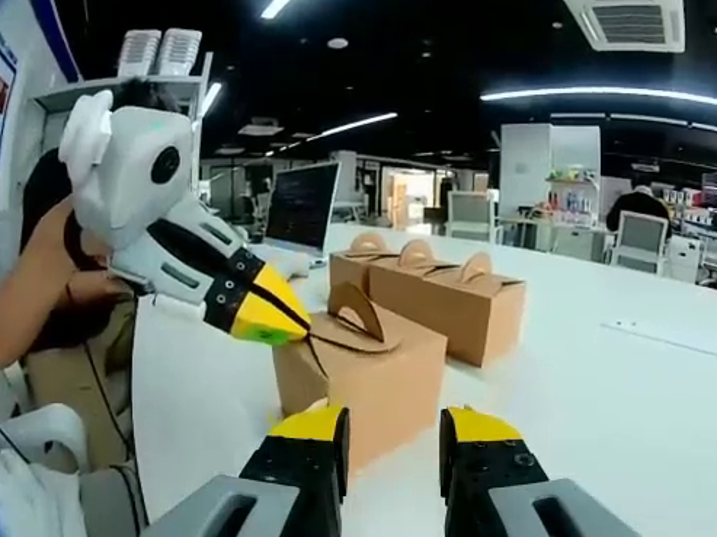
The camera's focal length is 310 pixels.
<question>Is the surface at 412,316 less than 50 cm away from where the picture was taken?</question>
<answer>Yep.</answer>
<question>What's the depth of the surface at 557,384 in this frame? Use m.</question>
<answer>0.252 m.</answer>
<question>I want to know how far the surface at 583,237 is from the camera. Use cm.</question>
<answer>240.4 cm.</answer>
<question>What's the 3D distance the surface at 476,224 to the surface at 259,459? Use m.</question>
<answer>2.866 m.</answer>
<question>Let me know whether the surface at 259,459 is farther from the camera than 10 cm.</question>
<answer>Nope.</answer>
